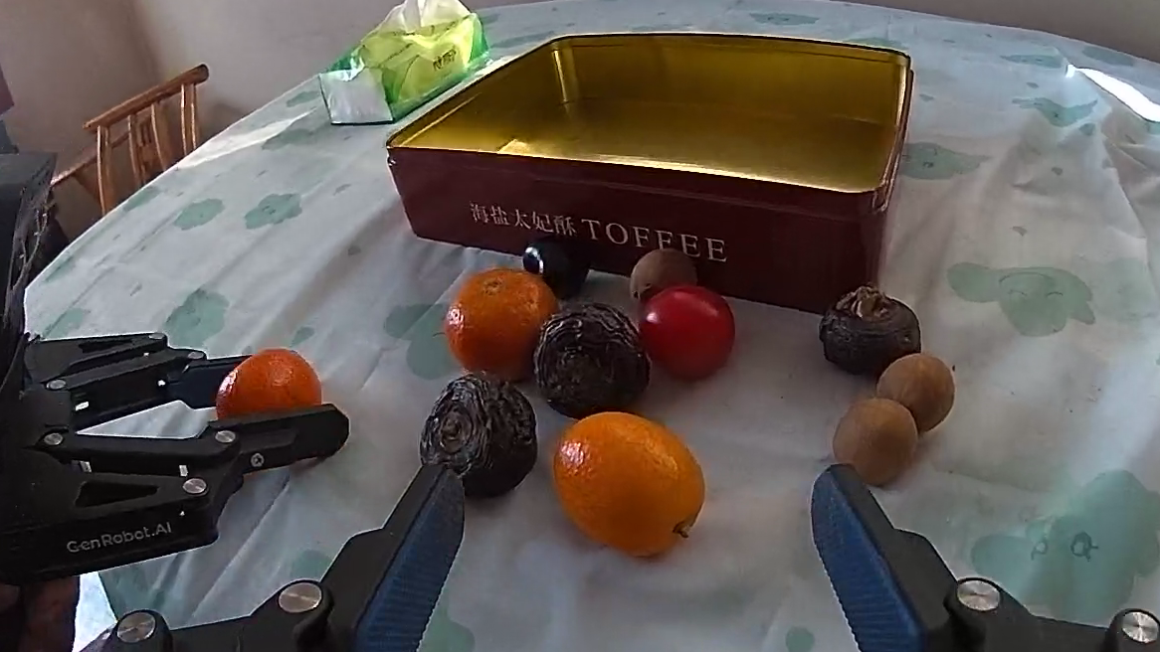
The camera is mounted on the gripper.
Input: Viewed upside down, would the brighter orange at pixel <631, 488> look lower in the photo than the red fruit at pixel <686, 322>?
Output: no
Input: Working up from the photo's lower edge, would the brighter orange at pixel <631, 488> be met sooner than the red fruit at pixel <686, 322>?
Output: yes
